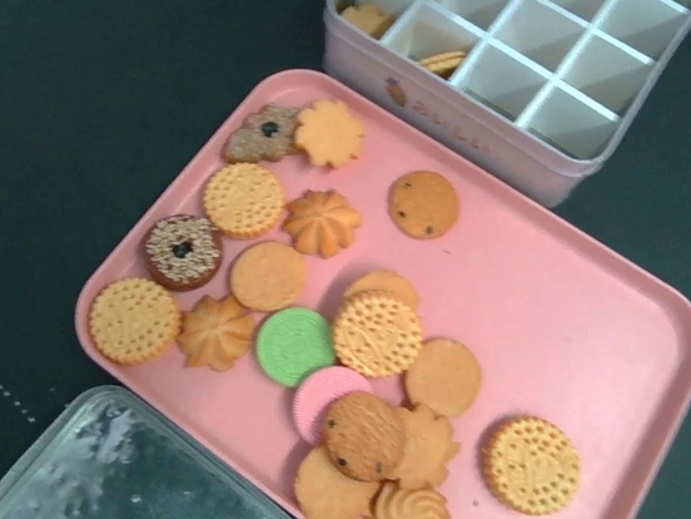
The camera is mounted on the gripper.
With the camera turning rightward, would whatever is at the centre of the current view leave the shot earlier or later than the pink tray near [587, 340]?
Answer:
earlier
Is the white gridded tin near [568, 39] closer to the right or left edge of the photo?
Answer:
right
